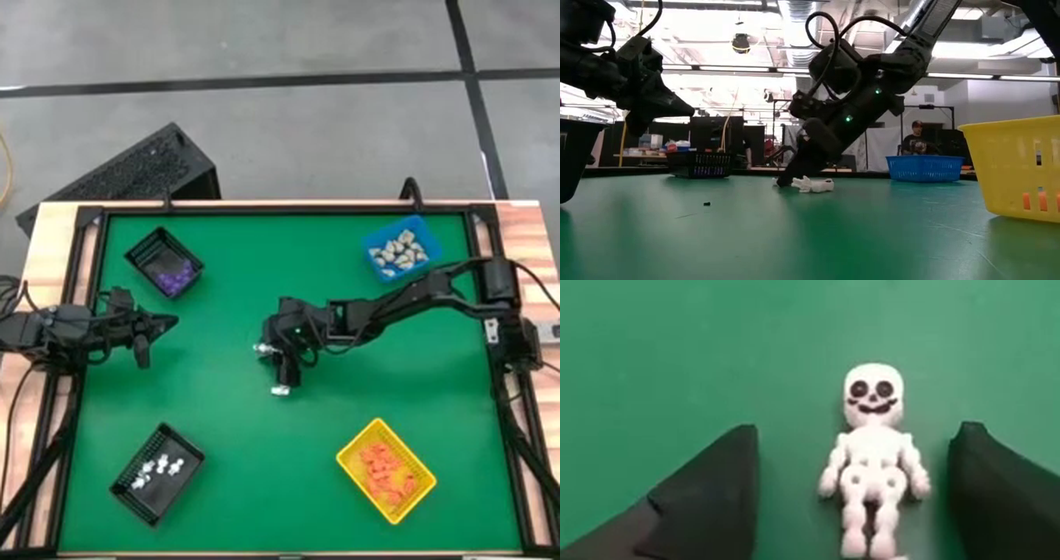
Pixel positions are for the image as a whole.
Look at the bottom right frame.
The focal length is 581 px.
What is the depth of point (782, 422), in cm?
11.3
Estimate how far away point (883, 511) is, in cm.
10.0
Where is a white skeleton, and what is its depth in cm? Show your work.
Position in the image: (874, 454)
Opposite edges: (844, 380), (893, 556)
Apparent size = √((893 - 844)² + (556 - 380)²) = 183 px
Physical size ≈ 3.3 cm
Depth = focal length · physical size / apparent size = 581 · 3.3 / 183 = 10.5 cm
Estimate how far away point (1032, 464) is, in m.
0.087
